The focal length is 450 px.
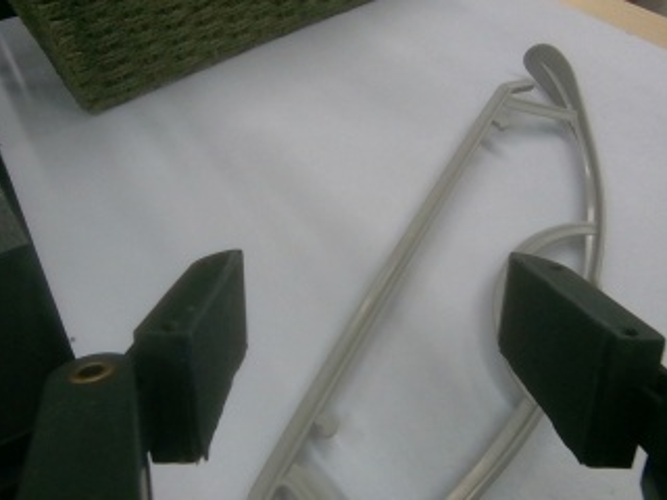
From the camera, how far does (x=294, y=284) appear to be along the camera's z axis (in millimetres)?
260

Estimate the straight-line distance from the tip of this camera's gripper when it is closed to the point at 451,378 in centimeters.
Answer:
13.4

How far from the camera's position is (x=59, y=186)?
315 millimetres

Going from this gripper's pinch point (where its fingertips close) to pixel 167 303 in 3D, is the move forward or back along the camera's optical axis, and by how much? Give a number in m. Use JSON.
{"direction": "back", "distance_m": 0.034}

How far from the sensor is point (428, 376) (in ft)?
0.738

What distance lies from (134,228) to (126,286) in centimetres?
4.4

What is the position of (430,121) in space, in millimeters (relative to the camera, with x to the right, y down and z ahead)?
(73, -96, 339)

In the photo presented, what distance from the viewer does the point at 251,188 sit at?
12.04 inches

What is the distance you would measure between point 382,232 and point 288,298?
0.072m

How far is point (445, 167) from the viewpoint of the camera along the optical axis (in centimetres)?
31.0

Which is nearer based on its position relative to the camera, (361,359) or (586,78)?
(361,359)

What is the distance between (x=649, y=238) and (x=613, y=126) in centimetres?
10.4

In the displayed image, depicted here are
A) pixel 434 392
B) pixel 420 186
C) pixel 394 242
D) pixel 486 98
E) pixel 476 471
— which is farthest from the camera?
pixel 486 98

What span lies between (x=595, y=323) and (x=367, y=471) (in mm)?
156

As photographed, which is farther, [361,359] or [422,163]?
[422,163]

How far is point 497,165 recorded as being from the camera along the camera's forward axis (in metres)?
0.310

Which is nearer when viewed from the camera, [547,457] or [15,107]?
[547,457]

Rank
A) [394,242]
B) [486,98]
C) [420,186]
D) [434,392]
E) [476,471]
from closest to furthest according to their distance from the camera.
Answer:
[476,471], [434,392], [394,242], [420,186], [486,98]

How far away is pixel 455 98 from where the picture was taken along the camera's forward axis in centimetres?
35.4

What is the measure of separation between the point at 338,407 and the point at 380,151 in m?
0.183

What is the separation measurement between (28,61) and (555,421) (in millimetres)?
500

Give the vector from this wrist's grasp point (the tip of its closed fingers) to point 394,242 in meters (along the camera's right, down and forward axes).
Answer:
(0.028, -0.011, 0.162)

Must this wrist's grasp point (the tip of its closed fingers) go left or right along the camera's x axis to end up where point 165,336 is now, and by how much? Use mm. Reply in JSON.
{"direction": "left", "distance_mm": 34}

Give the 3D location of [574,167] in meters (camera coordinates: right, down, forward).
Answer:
(0.163, -0.056, 0.306)

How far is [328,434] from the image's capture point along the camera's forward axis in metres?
0.207

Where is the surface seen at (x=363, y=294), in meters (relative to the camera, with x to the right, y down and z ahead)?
(0.017, 0.025, 0.253)

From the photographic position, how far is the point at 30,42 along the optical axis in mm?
428
